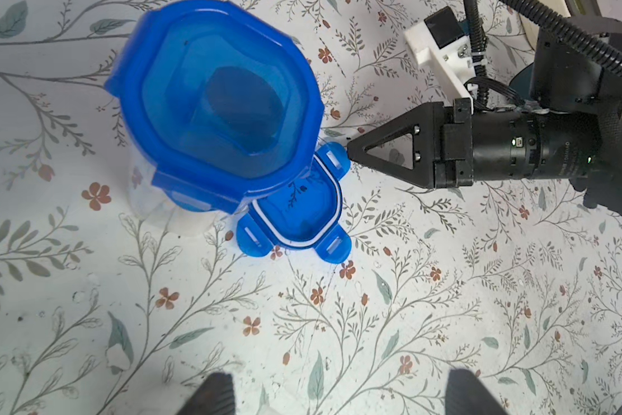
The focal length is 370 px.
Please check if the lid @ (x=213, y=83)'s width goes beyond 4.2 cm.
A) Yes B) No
A
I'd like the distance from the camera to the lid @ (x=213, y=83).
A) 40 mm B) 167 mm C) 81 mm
B
